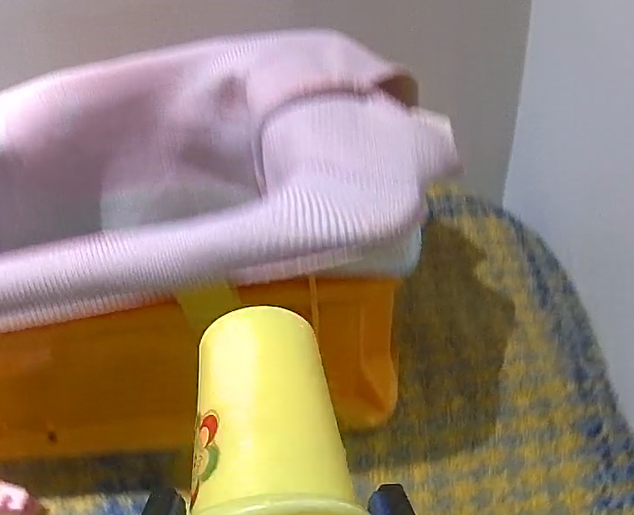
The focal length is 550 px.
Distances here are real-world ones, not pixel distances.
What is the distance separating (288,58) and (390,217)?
14.3 cm

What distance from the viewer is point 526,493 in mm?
245

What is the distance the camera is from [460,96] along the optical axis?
444 millimetres

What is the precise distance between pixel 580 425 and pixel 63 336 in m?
0.26

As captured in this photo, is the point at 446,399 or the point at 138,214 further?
the point at 138,214

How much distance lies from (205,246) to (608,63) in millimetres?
271

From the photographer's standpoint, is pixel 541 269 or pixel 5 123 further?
pixel 541 269

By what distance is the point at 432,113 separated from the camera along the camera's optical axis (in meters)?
0.46

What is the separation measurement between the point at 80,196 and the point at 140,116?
0.214 ft

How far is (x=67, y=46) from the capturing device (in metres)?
0.39

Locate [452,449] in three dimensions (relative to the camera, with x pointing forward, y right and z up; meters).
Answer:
(0.267, 0.071, -0.097)

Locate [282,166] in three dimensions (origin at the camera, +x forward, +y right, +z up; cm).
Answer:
(22.5, -1.4, 3.8)

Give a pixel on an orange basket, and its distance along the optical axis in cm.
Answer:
(141, 381), 25.0 cm

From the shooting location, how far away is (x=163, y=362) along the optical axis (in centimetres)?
24.0

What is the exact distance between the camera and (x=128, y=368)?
0.792ft

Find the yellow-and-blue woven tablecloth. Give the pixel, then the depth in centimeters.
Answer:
(536, 461), 25.7 centimeters

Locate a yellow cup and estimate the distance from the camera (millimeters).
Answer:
(267, 434), 106 millimeters

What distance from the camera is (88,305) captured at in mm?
179

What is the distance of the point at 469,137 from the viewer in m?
0.47

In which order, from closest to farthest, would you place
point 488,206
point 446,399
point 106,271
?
point 106,271 < point 446,399 < point 488,206
